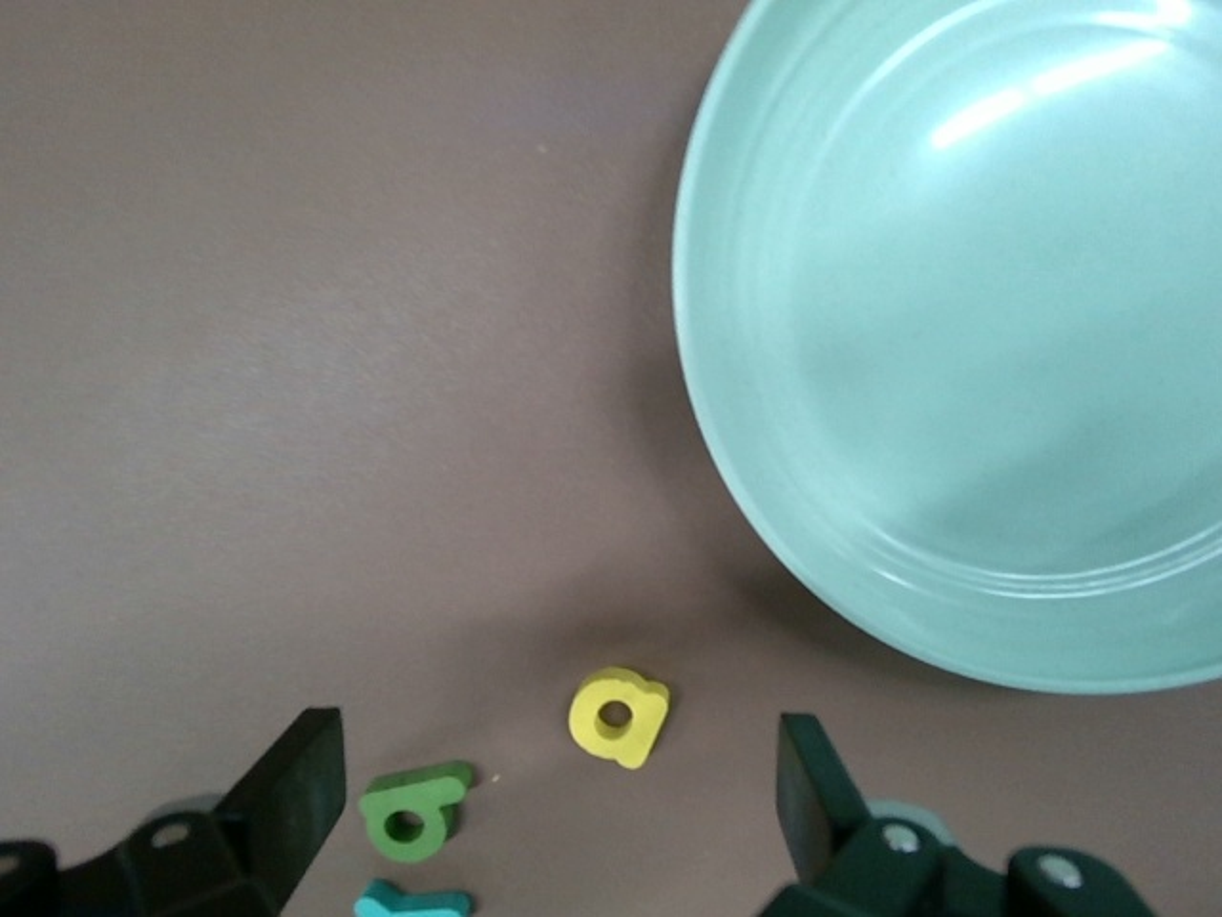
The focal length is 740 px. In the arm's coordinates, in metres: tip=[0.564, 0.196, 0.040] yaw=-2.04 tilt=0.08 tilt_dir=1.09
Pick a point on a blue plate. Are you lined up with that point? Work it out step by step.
Blue plate: at (948, 228)
Spot straight below the gripper: (589, 653)
Gap right in the picture: about 0.091 m
Gap up in the picture: about 0.114 m
Picture right, in the arm's axes = (cos(yaw), sin(yaw)) = (cos(-2.04), sin(-2.04)) = (-0.452, -0.892)
Picture up, in the arm's axes = (-sin(yaw), cos(yaw)) = (0.892, -0.452)
Move = gap right * picture right + gap up * picture up = 0.091 * (-0.452, -0.892) + 0.114 * (0.892, -0.452) = (0.061, -0.133) m
Goal = tip + move = (0.564, 0.196) + (0.061, -0.133) = (0.625, 0.063) m
Distance to move = sqrt(0.061^2 + (-0.133)^2) = 0.146 m
Lined up (within 0.02 m)? 0.146 >= 0.02, so no
